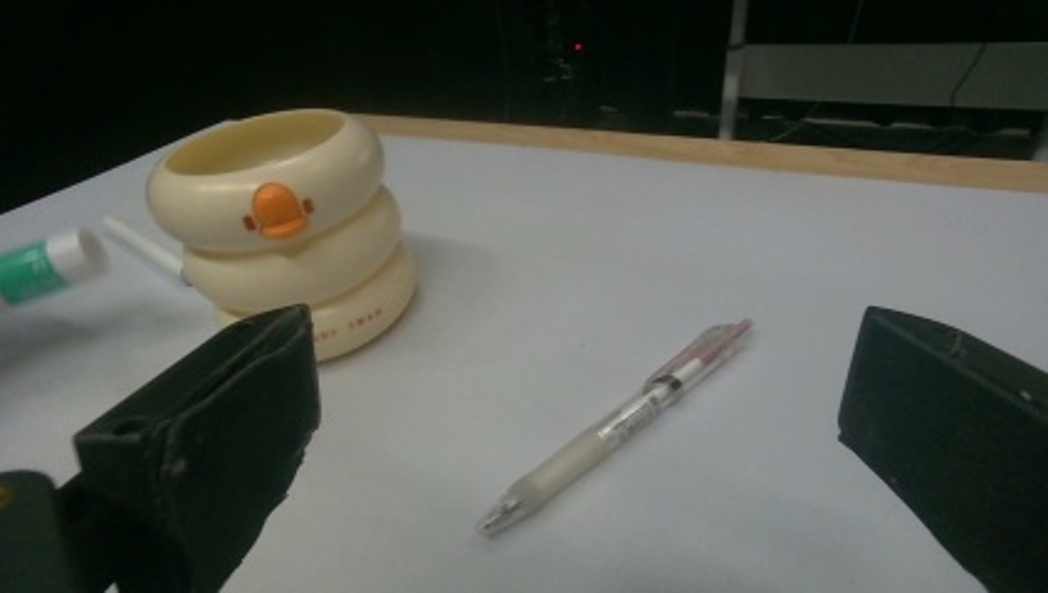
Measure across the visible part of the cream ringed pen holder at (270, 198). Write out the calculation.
True size ≈ 9.5 cm
Edge pixels: (186, 266), (396, 208)
Size in pixels = sqrt((396 - 186)^2 + (266 - 208)^2) = 218 px
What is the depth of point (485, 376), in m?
0.25
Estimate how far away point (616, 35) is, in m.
1.79
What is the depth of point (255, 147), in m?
0.28
